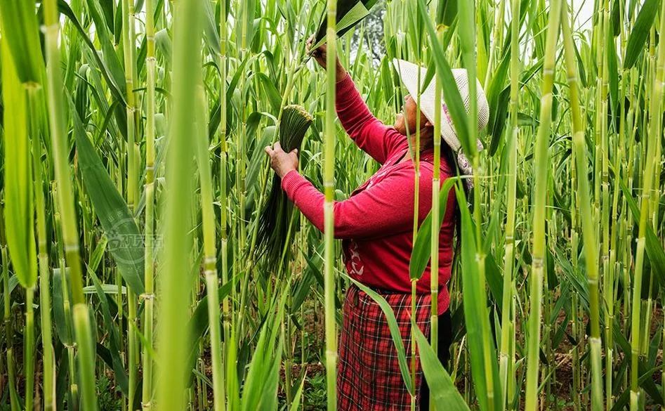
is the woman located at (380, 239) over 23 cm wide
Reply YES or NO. YES.
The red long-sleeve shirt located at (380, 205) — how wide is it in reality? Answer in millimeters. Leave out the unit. 442
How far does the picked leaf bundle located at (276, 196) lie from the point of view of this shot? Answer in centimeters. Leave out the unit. 201.5
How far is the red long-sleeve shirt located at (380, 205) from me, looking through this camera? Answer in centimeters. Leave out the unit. 204.2
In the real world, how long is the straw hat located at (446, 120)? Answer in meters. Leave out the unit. 0.356
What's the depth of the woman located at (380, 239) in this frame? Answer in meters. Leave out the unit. 2.177
